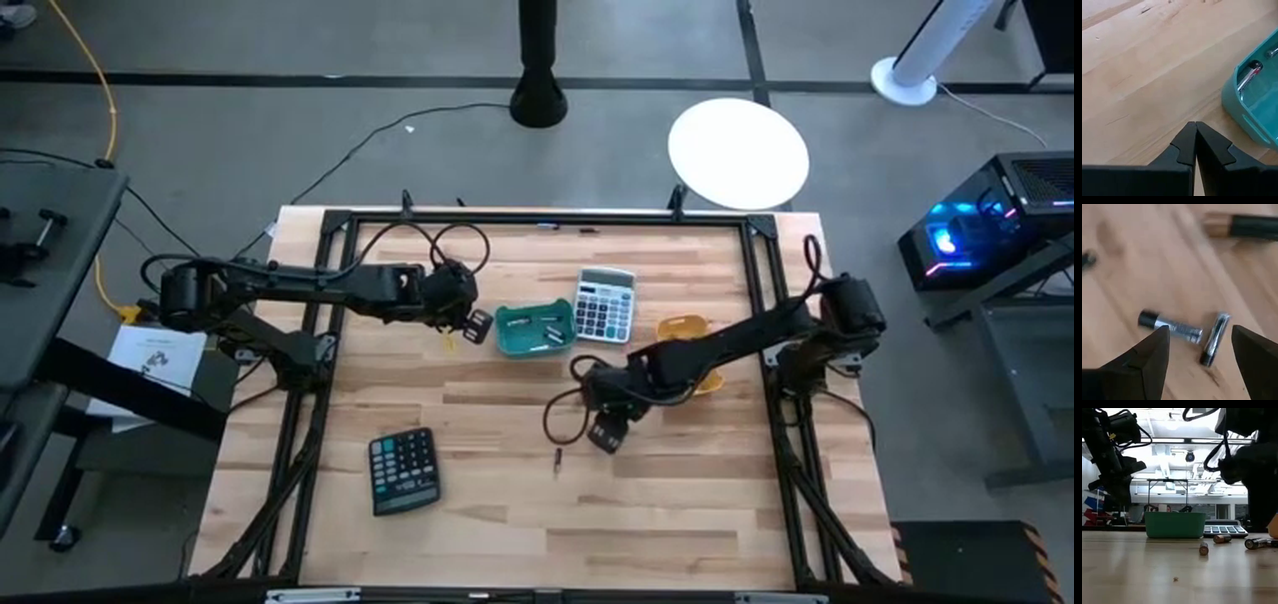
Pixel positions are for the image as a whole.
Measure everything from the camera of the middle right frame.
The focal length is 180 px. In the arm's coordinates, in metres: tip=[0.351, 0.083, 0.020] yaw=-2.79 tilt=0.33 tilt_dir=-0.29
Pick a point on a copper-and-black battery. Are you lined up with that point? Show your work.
Copper-and-black battery: pixel (1244, 226)
Where the gripper would land: (1208, 322)
Offset right in the picture ≈ 0.022 m
Offset up in the picture ≈ 0.065 m
Picture right, in the arm's axes = (cos(yaw), sin(yaw)) = (cos(-2.79), sin(-2.79)) = (-0.939, -0.344)
Picture up, in the arm's axes = (-sin(yaw), cos(yaw)) = (0.344, -0.939)
Move = offset right × picture right + offset up × picture up = 0.022 × (-0.939, -0.344) + 0.065 × (0.344, -0.939) = (0.002, -0.069) m
Target = tip + move = (0.351, 0.083) + (0.002, -0.069) = (0.353, 0.014) m
Distance to move = √(0.002² + (-0.069)²) = 0.069 m
Lined up (within 0.02 m)? 0.069 ≥ 0.02, so no
